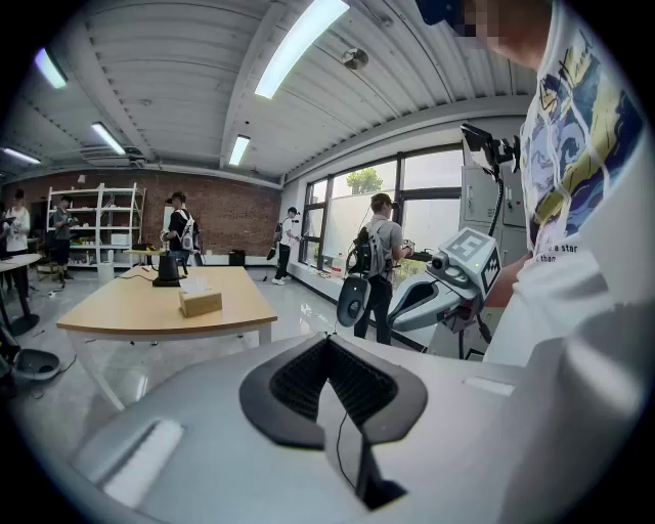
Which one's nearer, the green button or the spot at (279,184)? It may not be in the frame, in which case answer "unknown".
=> unknown
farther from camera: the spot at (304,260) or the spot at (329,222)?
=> The spot at (304,260)
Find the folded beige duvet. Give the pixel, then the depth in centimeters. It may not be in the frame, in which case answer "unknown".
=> unknown
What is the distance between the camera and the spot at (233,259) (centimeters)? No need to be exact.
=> 371 centimetres
